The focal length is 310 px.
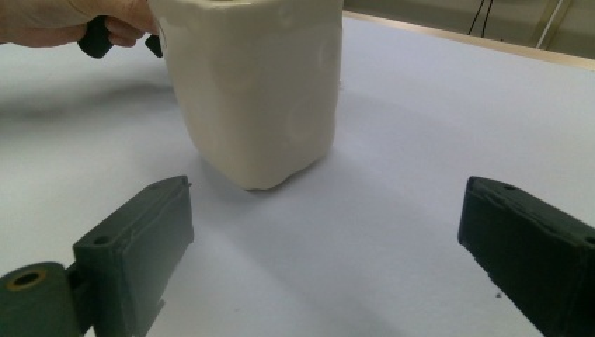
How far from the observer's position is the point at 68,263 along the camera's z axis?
156mm

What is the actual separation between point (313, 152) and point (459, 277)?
0.103 metres

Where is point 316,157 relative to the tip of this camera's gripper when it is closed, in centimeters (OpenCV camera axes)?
(0.4, -1.3, 8.7)

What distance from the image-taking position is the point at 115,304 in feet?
0.198

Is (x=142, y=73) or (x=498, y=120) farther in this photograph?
(x=142, y=73)

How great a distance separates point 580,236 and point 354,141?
0.563ft

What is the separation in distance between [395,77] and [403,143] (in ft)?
0.359

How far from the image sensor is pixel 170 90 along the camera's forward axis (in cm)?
29.7

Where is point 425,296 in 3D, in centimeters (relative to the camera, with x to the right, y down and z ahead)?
(5.9, 5.9, 13.9)

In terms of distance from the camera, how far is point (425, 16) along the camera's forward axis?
1336 mm

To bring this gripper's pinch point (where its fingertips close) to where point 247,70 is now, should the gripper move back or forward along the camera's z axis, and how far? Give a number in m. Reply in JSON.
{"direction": "forward", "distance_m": 0.019}

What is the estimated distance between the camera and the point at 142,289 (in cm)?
6.6

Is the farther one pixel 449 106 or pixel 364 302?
pixel 449 106

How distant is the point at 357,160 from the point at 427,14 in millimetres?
1407

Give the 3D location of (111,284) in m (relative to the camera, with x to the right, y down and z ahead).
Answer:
(-0.036, 0.023, 0.059)

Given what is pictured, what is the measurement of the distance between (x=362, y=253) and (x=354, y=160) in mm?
74

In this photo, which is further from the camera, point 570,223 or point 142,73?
point 142,73

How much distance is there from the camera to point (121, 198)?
19.1 cm

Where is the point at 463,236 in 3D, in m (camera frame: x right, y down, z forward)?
(0.050, 0.021, 0.092)

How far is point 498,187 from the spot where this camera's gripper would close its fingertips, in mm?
55

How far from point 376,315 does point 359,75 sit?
9.49 inches

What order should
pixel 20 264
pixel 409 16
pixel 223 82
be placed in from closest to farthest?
pixel 223 82 → pixel 20 264 → pixel 409 16

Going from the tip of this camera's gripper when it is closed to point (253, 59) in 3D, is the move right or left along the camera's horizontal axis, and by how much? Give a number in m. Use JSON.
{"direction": "left", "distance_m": 0.027}

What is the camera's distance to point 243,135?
153 mm

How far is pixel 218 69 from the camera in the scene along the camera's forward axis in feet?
0.429

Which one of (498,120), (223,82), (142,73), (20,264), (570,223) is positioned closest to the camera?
(570,223)

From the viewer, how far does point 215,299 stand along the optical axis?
141mm
